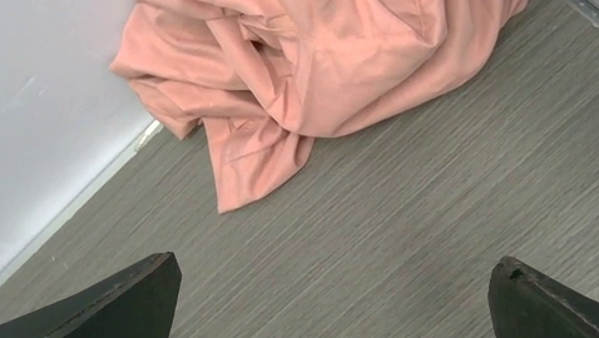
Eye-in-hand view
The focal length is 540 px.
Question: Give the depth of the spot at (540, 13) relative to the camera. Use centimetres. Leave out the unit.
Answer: 35.1

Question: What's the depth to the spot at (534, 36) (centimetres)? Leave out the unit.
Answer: 34.8

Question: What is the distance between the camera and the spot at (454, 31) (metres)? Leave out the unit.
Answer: 0.319

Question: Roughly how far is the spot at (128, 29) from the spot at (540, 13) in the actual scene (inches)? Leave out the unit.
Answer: 11.5

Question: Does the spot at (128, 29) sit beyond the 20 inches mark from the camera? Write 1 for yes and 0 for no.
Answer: 0

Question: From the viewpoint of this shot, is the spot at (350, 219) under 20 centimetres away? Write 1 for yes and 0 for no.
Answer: 0

